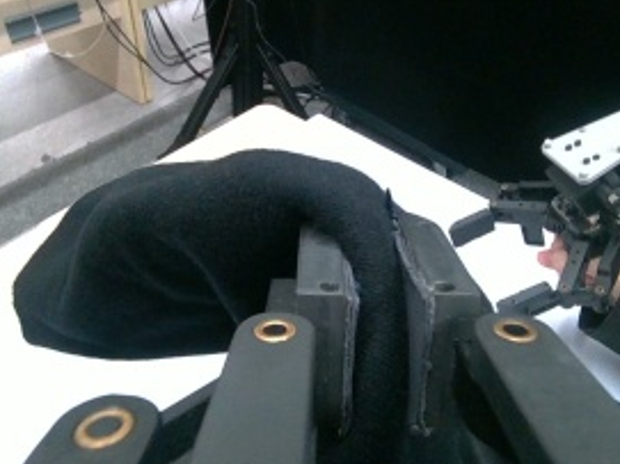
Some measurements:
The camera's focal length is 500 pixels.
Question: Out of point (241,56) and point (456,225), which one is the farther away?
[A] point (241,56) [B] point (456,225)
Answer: A

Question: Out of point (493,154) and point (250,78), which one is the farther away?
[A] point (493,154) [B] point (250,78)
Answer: B

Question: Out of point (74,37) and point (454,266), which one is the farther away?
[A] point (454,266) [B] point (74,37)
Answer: B

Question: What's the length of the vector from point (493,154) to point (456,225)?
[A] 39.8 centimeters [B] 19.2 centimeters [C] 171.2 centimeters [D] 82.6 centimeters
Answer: D

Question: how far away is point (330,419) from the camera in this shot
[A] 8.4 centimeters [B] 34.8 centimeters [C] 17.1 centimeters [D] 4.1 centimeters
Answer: A

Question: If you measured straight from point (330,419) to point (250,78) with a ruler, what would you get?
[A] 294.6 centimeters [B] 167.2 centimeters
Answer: B

